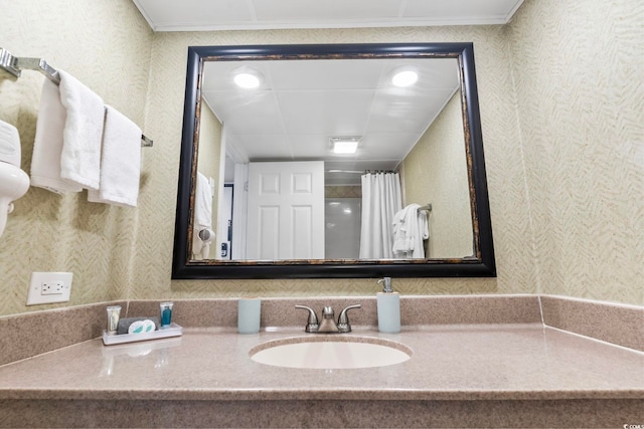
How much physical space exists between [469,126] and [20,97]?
4.87 ft

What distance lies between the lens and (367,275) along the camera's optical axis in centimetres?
122

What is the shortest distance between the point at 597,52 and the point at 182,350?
148 cm

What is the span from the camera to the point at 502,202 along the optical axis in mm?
1274

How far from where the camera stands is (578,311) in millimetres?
1010

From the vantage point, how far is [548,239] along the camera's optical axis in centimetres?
116

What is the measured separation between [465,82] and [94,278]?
1620 millimetres

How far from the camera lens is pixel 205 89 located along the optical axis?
1361 mm

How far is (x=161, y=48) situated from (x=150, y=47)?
5cm

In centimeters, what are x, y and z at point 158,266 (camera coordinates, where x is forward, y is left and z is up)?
(125, 65, -21)

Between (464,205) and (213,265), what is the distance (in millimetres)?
1028

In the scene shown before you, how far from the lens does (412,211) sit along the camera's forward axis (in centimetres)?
127

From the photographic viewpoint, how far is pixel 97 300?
1087 millimetres

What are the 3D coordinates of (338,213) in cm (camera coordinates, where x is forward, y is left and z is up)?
(126, -7, 0)

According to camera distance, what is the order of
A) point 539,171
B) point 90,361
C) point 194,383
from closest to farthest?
point 194,383 → point 90,361 → point 539,171

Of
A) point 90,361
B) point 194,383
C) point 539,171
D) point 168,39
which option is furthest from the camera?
point 168,39

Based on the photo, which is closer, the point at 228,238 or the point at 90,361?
the point at 90,361

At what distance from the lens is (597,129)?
93 cm

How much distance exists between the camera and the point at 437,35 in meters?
1.39

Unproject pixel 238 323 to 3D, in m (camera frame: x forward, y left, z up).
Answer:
(1.11, 0.29, -0.38)

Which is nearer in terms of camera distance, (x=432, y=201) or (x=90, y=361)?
(x=90, y=361)

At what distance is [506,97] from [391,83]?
50cm
